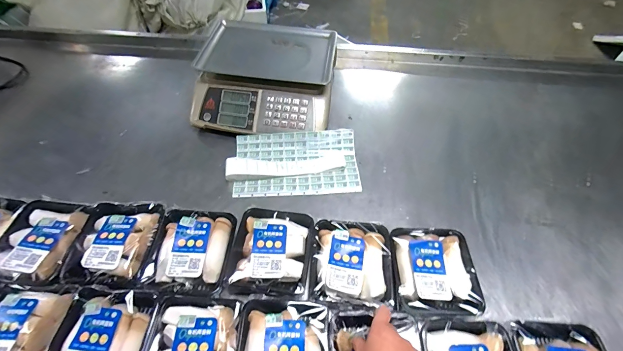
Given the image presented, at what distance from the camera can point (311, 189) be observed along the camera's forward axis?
26.60 inches

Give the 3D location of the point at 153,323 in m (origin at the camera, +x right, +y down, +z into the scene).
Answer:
(-0.238, 0.223, 0.457)

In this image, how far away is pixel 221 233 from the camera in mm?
559

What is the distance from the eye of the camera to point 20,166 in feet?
2.243

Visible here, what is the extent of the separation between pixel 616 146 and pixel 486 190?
14.95 inches

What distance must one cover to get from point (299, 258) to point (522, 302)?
0.399 meters

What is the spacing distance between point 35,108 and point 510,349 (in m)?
1.425

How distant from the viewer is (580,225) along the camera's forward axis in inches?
24.74

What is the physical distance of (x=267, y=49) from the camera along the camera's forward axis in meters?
0.824

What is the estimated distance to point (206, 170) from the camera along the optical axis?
0.704 meters

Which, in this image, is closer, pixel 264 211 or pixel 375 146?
pixel 264 211

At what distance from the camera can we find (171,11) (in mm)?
1512

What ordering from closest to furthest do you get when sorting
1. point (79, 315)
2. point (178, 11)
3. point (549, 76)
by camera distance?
1. point (79, 315)
2. point (549, 76)
3. point (178, 11)

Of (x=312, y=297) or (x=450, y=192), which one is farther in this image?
(x=450, y=192)

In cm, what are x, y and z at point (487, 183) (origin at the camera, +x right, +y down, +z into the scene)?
(39.7, 1.7, 68.3)

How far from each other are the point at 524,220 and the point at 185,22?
5.203 ft

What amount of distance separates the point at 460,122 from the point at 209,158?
644mm

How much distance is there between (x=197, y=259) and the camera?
525 mm

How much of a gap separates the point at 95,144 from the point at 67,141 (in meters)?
0.059

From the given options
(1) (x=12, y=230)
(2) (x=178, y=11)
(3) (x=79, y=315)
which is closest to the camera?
(3) (x=79, y=315)

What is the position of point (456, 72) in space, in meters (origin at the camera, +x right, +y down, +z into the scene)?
(0.442, -0.312, 0.922)

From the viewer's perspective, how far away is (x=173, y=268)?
0.513 metres
